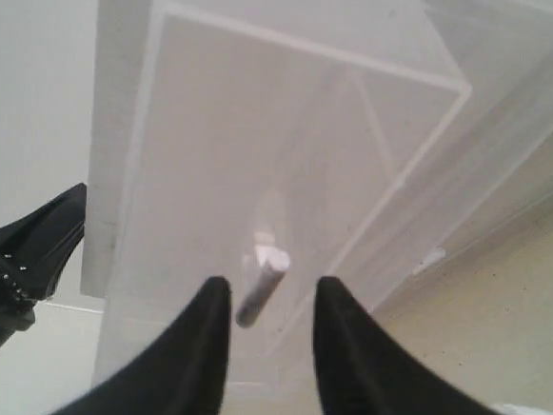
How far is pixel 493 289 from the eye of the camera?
281mm

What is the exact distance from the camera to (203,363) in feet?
0.310

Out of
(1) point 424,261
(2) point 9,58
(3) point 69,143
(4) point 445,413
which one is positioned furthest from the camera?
(3) point 69,143

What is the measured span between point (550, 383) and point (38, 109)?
594 millimetres

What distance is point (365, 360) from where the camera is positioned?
0.264 ft

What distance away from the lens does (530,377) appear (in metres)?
0.243

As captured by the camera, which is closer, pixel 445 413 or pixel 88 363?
pixel 445 413

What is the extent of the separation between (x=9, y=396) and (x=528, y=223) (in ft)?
3.070

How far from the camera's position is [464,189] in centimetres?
31.0

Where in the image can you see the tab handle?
[267, 260]

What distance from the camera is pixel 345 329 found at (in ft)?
0.299

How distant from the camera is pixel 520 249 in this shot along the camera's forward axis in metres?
0.267

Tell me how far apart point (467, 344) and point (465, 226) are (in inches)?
2.97

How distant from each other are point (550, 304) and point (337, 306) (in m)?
0.190

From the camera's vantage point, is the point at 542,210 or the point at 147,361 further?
the point at 542,210

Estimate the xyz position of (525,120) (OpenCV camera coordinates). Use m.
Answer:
(0.144, -0.050, 0.272)

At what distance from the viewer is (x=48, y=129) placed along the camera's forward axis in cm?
60.8

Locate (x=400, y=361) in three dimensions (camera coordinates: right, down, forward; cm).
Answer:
(2.1, 2.6, 8.1)
